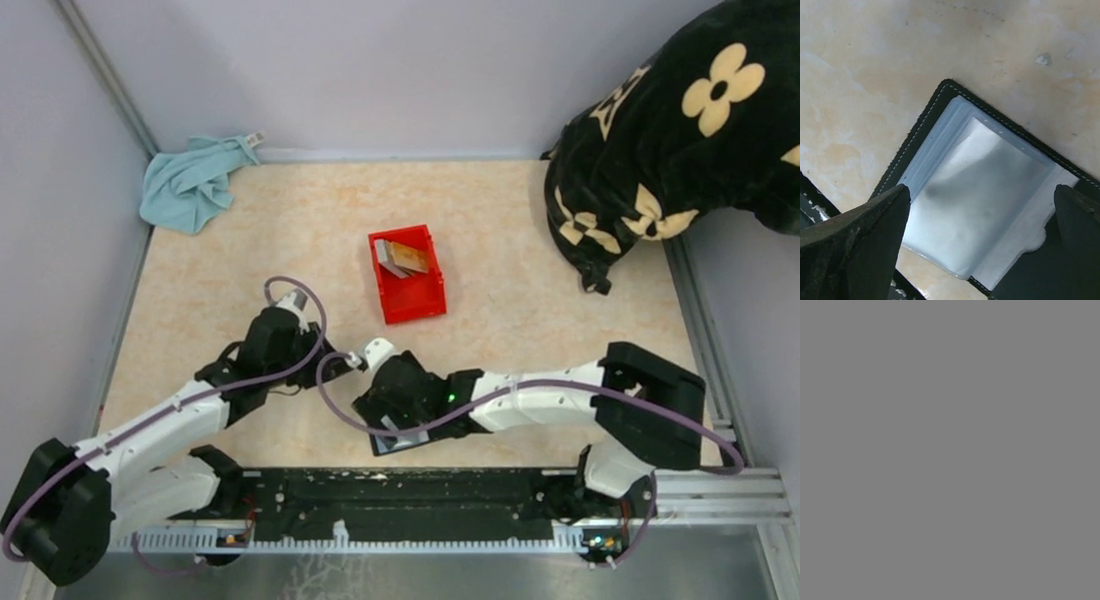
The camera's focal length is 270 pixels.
Along where the gripper points, the separation between its tips and the card holder seen at <994, 169> is 0.6 inches.
